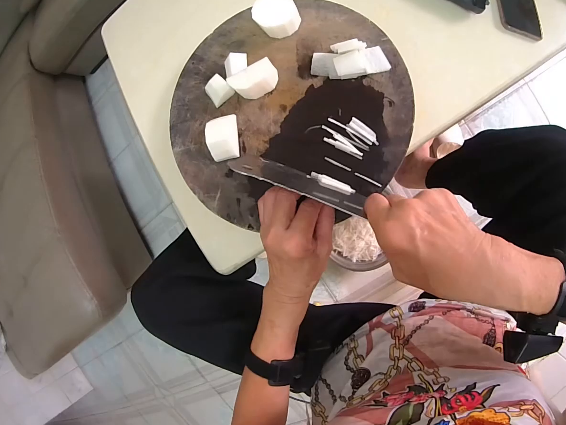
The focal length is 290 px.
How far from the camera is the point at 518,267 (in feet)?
0.54

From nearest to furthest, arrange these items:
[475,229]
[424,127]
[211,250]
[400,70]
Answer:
[475,229], [400,70], [424,127], [211,250]

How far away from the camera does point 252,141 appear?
0.34m

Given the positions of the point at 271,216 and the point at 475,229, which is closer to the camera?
the point at 475,229

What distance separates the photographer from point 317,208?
29.2 cm

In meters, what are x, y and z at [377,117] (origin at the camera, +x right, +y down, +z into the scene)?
(0.103, -0.107, 0.304)

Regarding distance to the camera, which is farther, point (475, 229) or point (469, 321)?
point (469, 321)

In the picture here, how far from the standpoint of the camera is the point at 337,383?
13.37 inches

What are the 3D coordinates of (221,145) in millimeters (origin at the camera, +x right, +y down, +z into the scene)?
(-72, -77, 331)

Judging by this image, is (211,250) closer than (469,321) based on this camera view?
No

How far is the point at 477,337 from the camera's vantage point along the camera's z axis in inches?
11.14

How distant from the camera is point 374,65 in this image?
0.965 feet

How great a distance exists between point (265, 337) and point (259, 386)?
6.6 centimetres

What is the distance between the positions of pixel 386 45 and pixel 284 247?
26.3 centimetres

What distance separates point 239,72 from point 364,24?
0.543 feet

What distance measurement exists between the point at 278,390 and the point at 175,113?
14.92 inches

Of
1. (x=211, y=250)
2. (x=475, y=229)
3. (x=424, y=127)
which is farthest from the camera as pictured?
(x=211, y=250)

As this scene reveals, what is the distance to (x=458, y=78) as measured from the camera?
30.6cm

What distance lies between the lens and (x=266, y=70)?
0.30 m

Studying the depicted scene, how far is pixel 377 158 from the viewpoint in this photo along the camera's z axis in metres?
0.31

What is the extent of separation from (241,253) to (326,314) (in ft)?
0.59

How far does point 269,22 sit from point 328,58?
0.08 metres

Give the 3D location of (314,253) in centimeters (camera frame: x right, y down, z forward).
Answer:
(3.2, 4.2, 29.4)
